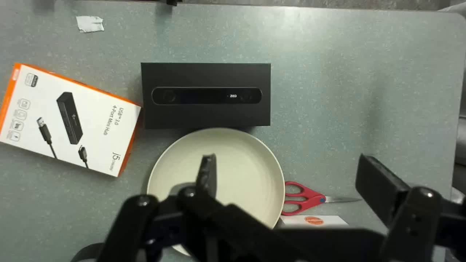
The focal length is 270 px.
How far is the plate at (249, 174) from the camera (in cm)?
49.8
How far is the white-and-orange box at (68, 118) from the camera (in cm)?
43.4
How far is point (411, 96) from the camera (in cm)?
55.0
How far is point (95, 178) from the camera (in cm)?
48.3
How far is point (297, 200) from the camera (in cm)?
54.3
